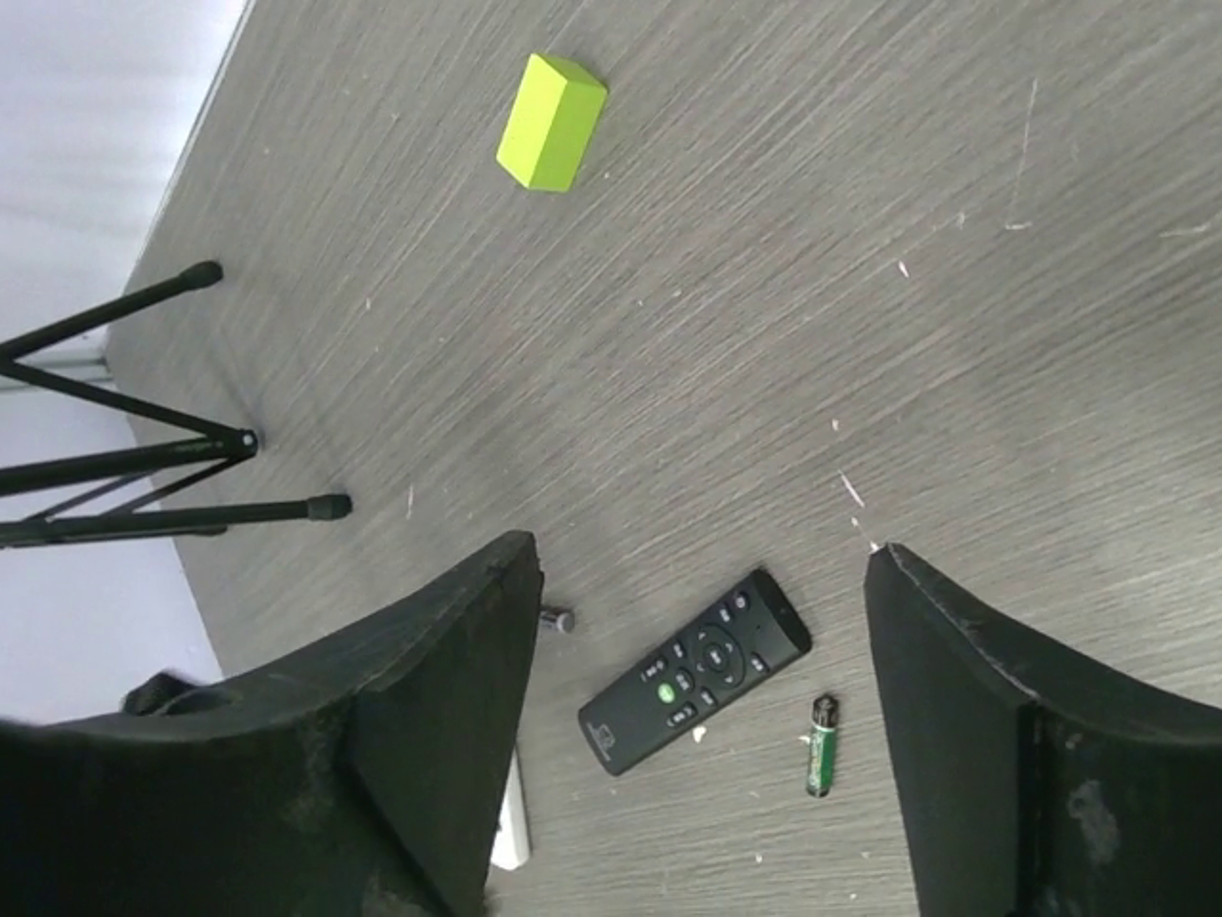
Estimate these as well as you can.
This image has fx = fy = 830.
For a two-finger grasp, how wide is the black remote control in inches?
Approximately 1.5 inches.
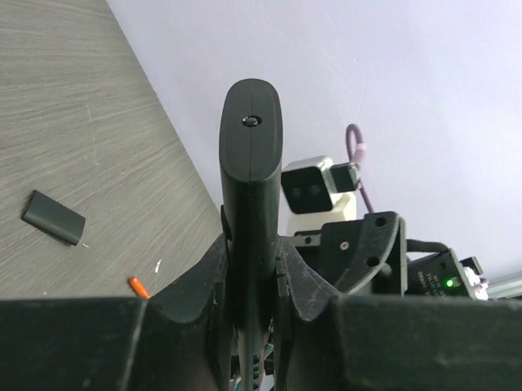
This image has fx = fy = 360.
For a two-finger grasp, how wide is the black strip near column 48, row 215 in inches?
Approximately 1.3 inches.
